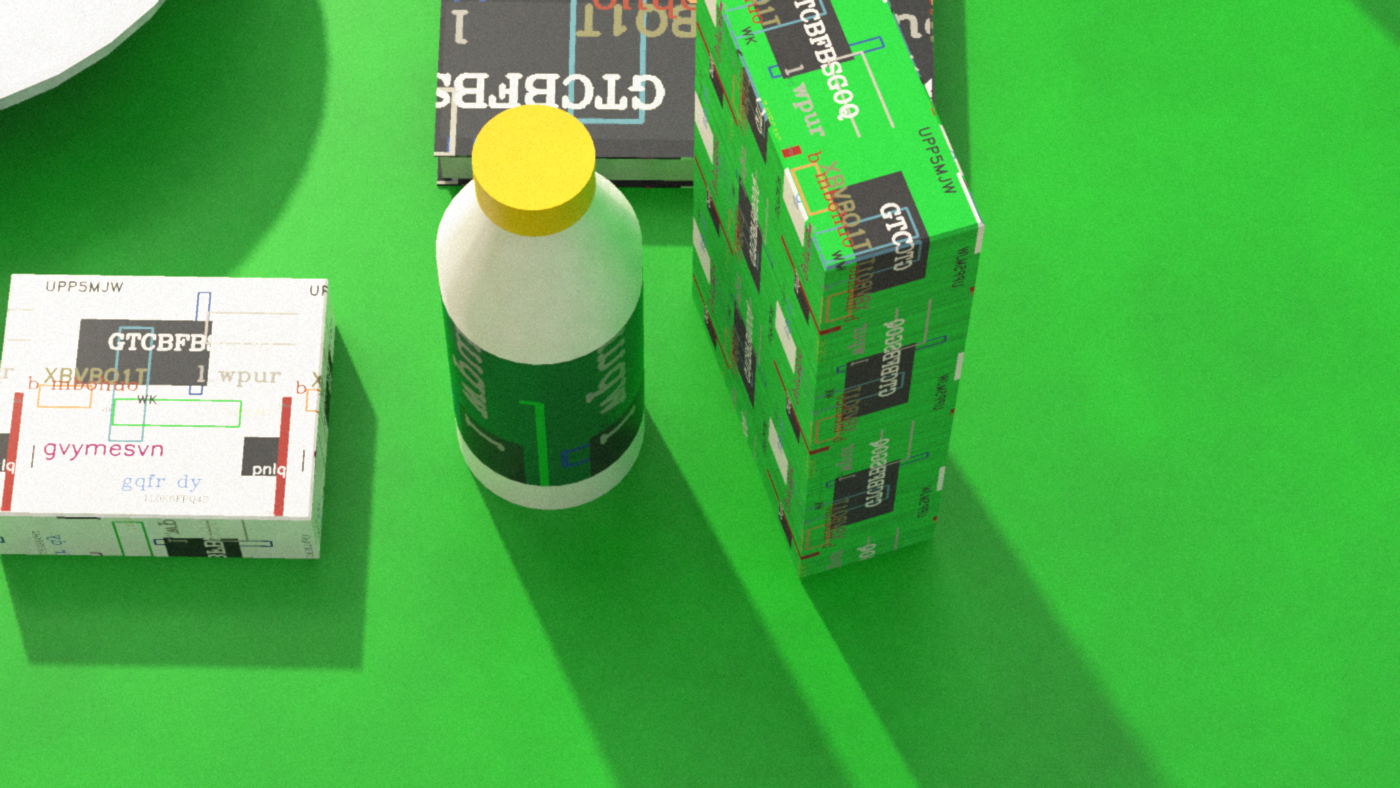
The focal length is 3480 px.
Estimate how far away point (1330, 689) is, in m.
0.941
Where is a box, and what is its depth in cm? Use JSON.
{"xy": [831, 266], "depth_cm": 80.0}
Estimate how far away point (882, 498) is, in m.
0.924
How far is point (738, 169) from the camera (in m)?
0.869
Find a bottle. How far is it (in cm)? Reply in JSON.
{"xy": [543, 314], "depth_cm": 86.9}
